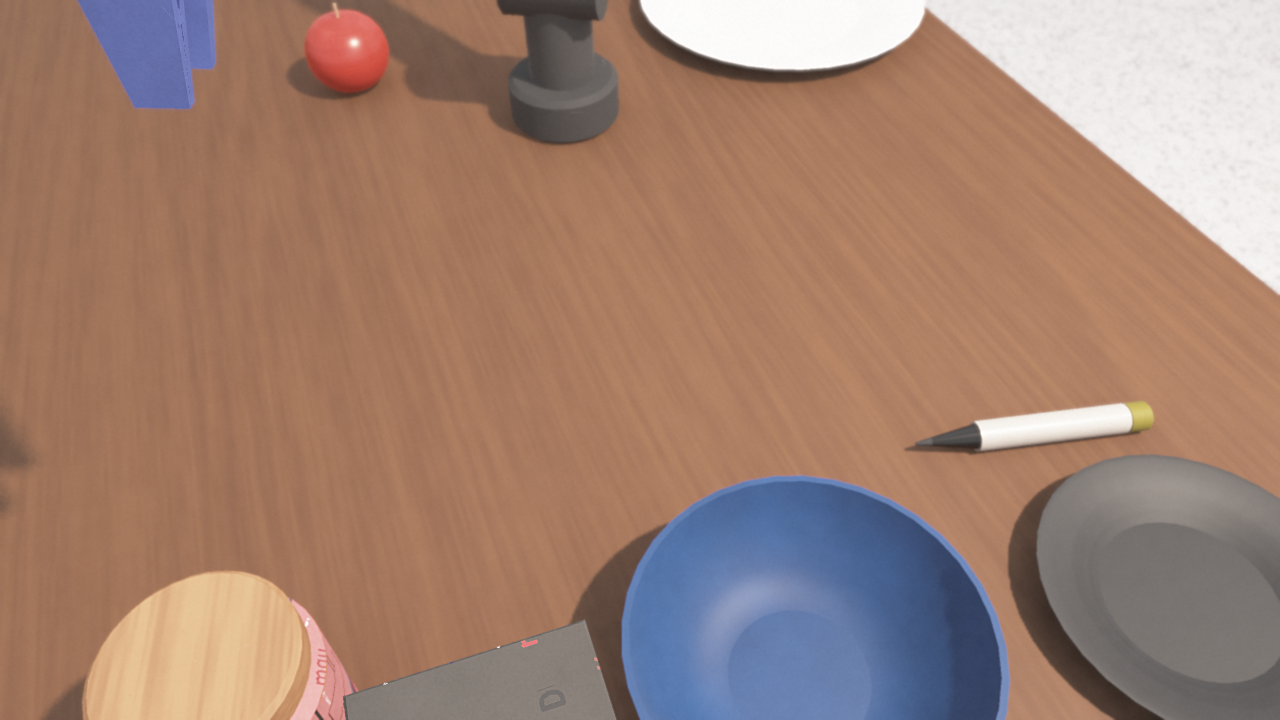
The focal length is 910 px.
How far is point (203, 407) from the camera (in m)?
0.503
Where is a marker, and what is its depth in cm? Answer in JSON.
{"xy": [1047, 427], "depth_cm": 47.0}
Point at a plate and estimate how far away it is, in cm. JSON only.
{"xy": [1169, 583], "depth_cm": 42.3}
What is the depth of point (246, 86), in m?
0.715
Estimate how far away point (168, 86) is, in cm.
21.3
